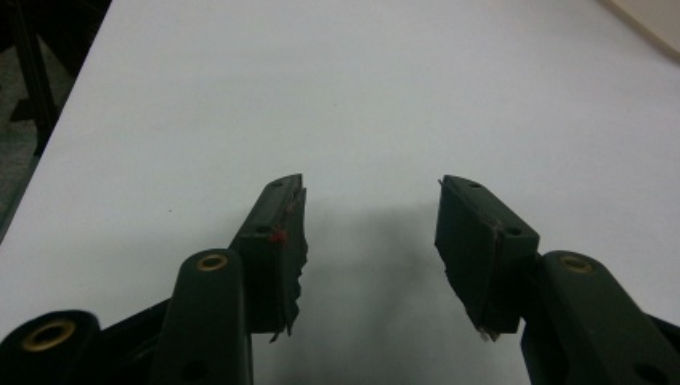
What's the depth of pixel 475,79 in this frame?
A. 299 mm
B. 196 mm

B

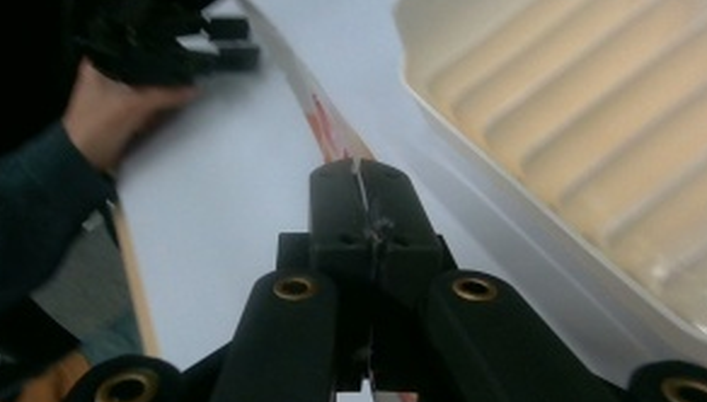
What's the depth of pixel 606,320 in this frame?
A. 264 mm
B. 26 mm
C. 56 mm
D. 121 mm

A

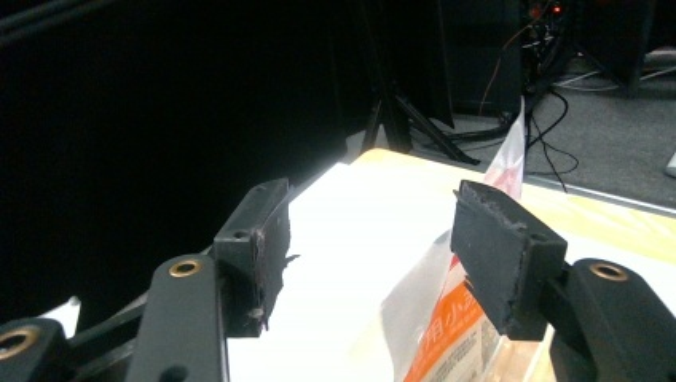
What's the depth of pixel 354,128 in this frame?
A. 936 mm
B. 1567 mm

B

